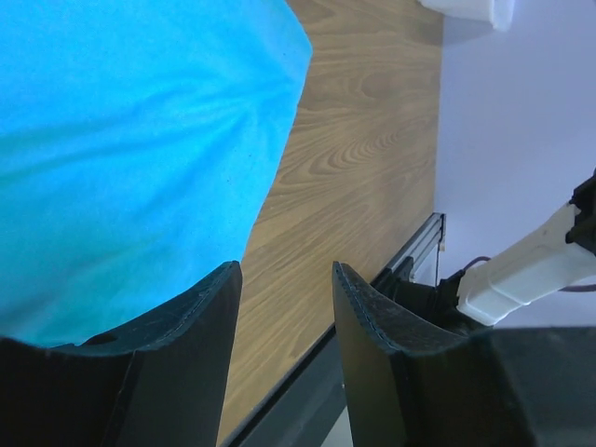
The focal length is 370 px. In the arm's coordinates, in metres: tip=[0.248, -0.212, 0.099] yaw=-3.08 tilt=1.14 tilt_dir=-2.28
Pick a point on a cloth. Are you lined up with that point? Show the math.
Cloth: pixel (147, 111)
Going straight down, the gripper lands at: (162, 244)
Offset right in the picture ≈ -0.002 m
Offset up in the picture ≈ 0.068 m
Picture right, in the arm's axes = (cos(yaw), sin(yaw)) = (cos(-3.08), sin(-3.08)) = (-0.998, -0.062)
Picture up, in the arm's axes = (-sin(yaw), cos(yaw)) = (0.062, -0.998)
Move = offset right × picture right + offset up × picture up = -0.002 × (-0.998, -0.062) + 0.068 × (0.062, -0.998) = (0.006, -0.068) m
Target = tip + move = (0.248, -0.212) + (0.006, -0.068) = (0.254, -0.280) m
Distance to move = √(0.006² + (-0.068)²) = 0.068 m
Lined up (within 0.02 m)? 0.068 ≥ 0.02, so no
